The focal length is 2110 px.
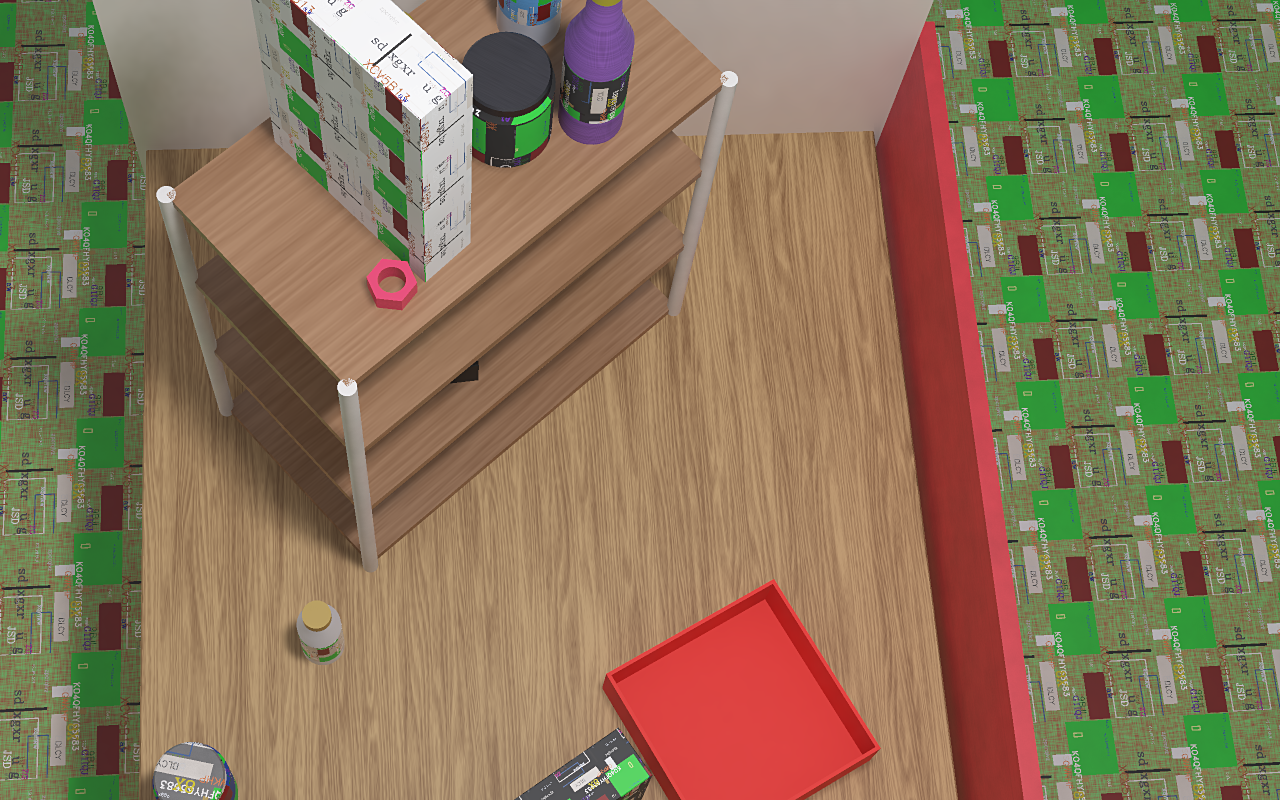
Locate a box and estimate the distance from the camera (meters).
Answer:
[374,119], 1.667 meters

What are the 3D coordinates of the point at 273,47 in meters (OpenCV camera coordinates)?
(-0.300, -0.288, 1.727)

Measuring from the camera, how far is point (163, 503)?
2339 mm

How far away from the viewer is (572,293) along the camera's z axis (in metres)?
2.265

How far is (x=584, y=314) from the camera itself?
2257 millimetres

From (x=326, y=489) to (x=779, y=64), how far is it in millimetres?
704

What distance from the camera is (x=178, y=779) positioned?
2.121 meters

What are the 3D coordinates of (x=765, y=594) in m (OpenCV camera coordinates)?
(0.138, 0.215, 2.328)

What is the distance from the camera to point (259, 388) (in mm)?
2197

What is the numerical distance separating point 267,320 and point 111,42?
43.4 cm

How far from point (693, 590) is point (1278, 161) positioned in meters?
1.498

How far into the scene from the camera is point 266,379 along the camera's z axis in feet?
7.222

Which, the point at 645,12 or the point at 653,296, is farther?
the point at 653,296

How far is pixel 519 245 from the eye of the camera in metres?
1.892

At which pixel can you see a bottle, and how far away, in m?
(320, 633), 2.195 m

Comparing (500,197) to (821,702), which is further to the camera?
(821,702)

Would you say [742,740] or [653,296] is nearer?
[742,740]

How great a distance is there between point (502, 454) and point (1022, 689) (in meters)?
0.648

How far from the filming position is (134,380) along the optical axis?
10.038 feet
